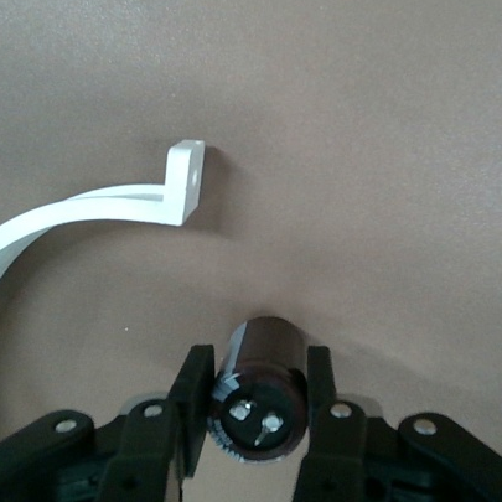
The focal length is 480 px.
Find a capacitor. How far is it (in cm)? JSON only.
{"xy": [258, 405], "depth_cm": 13.3}
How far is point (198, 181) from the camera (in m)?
0.17
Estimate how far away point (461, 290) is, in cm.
17.2
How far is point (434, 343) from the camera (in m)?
0.17
